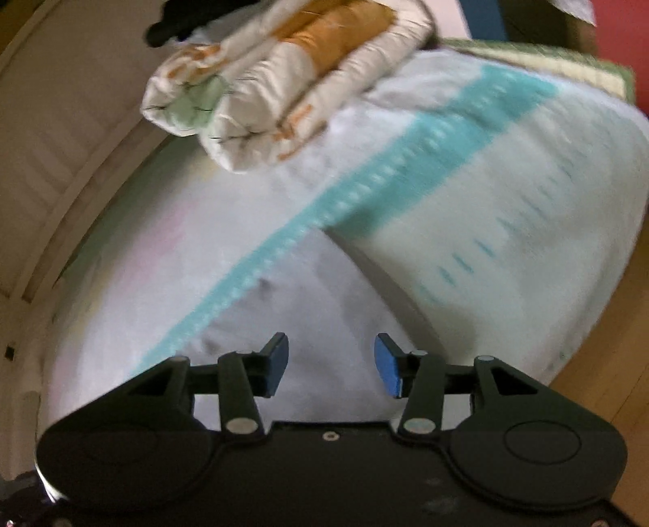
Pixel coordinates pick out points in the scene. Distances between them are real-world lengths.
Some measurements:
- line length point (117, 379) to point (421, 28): 0.903 metres
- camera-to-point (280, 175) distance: 0.473 metres
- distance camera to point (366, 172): 0.363 metres
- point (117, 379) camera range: 0.450 metres
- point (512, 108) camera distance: 0.293 metres
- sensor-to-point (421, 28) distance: 0.425 metres
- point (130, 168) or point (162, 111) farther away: point (130, 168)
